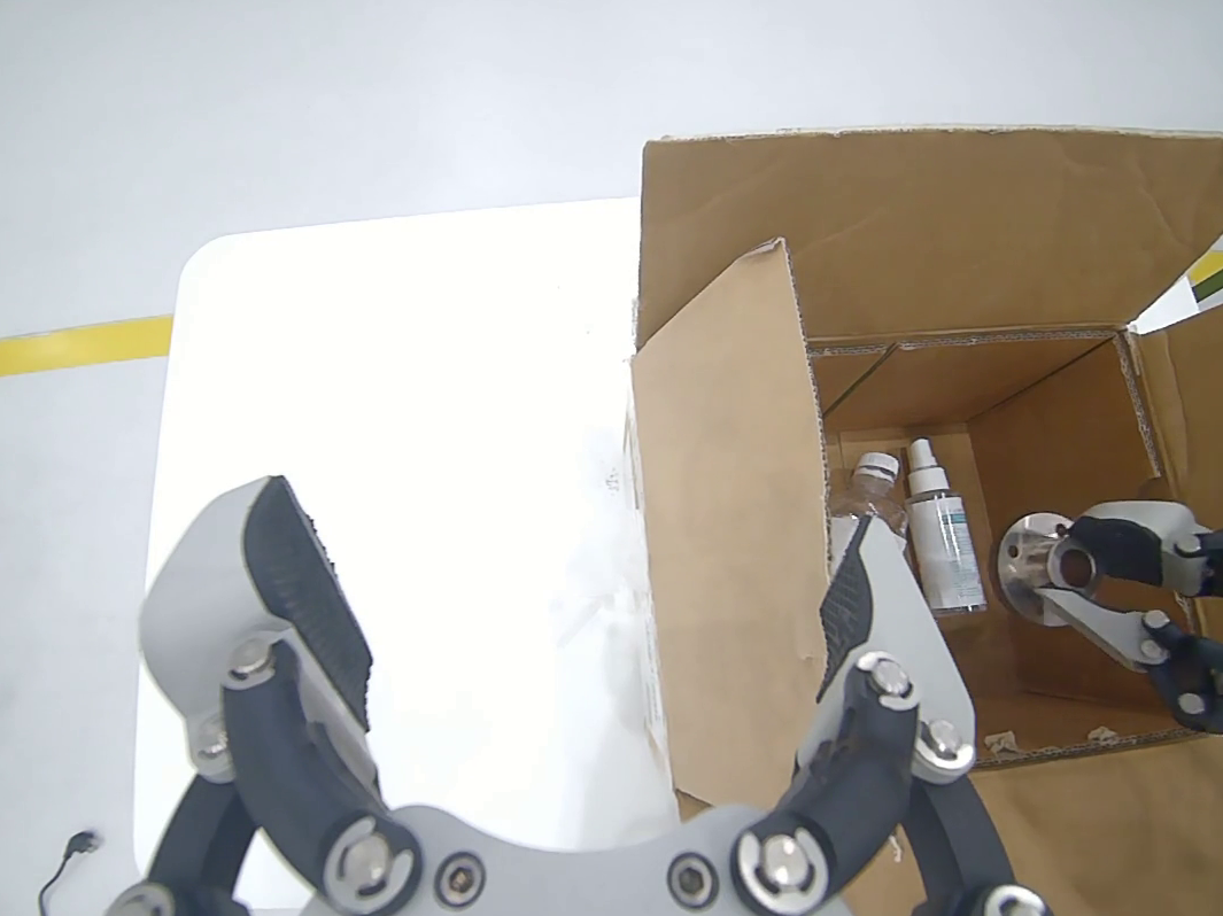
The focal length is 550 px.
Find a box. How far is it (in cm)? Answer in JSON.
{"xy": [727, 480], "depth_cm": 23.2}
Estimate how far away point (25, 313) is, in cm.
117.7
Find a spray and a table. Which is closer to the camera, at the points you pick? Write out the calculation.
Spray: pixel (939, 534), depth ≈ 41.0 cm
Table: pixel (387, 364), depth ≈ 48.9 cm
Depths: 41.0 < 48.9
Closer to the camera: spray
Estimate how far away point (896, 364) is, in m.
0.340
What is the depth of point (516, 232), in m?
0.517
